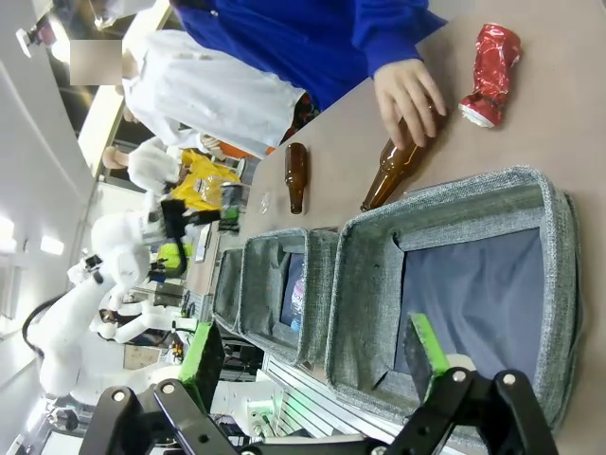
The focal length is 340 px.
Please report the distance between the lens and the red can at (x=491, y=62). Answer: ~31.8 cm
Estimate how far from the lens the spot at pixel (x=251, y=138) is. Answer: ~132.8 cm
closest to cam between the spot at pixel (x=20, y=320) and the spot at pixel (x=551, y=292)? Answer: the spot at pixel (x=551, y=292)
Out of the spot at pixel (x=306, y=328) and the spot at pixel (x=274, y=416), which one is the farther away? Answer: the spot at pixel (x=274, y=416)
Compute the depth of the spot at pixel (x=525, y=284) in camera coordinates. Answer: ~27.4 cm
please estimate depth for the spot at pixel (x=589, y=318) Answer: ~21.0 cm
Estimate how far the spot at pixel (x=251, y=138) lies from the red can at (x=491, y=62) in the physical scene. Answer: ~111.2 cm
